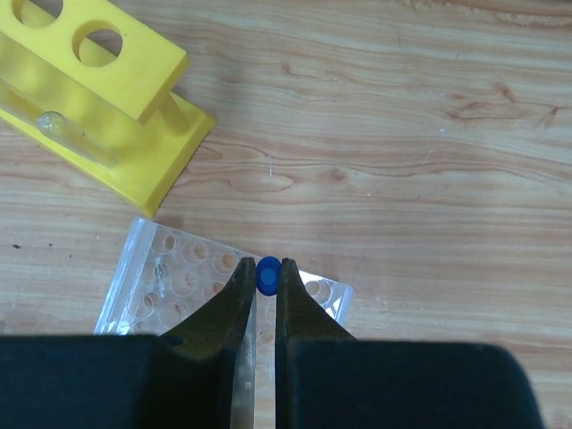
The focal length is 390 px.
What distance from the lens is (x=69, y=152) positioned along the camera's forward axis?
243 millimetres

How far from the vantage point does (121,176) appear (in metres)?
0.244

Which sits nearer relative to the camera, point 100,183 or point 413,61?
point 100,183

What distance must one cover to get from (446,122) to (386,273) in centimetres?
11.6

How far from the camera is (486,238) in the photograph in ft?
0.894

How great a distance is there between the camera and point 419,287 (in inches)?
10.43

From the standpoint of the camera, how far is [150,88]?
6.77 inches

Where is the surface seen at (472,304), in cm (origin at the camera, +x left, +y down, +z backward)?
(-12.8, 6.2, -26.6)

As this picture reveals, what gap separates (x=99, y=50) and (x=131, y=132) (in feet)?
0.195

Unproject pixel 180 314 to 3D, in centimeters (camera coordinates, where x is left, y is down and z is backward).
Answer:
(6.8, 6.4, -25.0)

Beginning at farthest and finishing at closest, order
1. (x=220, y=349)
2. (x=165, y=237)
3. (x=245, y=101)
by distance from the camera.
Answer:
(x=245, y=101), (x=165, y=237), (x=220, y=349)

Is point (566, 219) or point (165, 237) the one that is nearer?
point (165, 237)

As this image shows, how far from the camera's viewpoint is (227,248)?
0.257 metres

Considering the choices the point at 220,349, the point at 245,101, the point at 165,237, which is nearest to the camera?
the point at 220,349

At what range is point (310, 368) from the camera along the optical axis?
0.032 metres

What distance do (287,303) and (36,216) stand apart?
22.2 centimetres

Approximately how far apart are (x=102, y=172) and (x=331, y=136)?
0.151 m

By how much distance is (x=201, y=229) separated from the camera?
0.258 meters

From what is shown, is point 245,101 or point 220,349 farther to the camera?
point 245,101

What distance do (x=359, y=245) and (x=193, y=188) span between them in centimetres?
11.8

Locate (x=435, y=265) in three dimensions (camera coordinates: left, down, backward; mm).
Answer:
(-103, 35, -267)

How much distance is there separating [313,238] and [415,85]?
0.437ft

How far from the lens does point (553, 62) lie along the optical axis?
0.954ft
